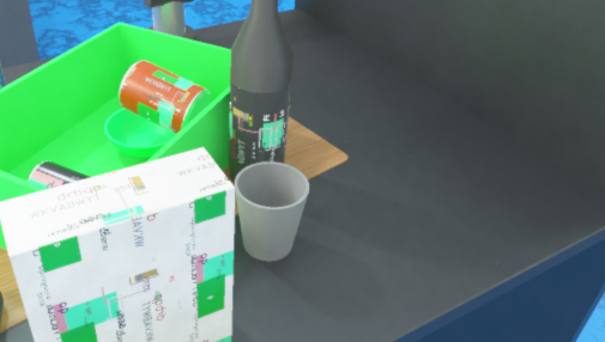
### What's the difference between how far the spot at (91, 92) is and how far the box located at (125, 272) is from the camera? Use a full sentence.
The depth offset of the spot at (91, 92) relative to the box located at (125, 272) is 414 millimeters.

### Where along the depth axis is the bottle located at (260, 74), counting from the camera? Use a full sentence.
Looking through the camera, the bottle located at (260, 74) is about 655 millimeters away.

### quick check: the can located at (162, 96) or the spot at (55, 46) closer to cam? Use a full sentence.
Of the two, the can located at (162, 96) and the spot at (55, 46), the one nearest the camera is the can located at (162, 96).

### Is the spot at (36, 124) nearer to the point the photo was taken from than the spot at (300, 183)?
No

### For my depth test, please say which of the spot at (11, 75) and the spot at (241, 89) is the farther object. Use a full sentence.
Comparing how far the spot at (11, 75) and the spot at (241, 89) are from the camera, the farther is the spot at (11, 75).

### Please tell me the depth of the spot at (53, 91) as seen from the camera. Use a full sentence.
The estimated depth of the spot at (53, 91) from the camera is 769 millimeters.

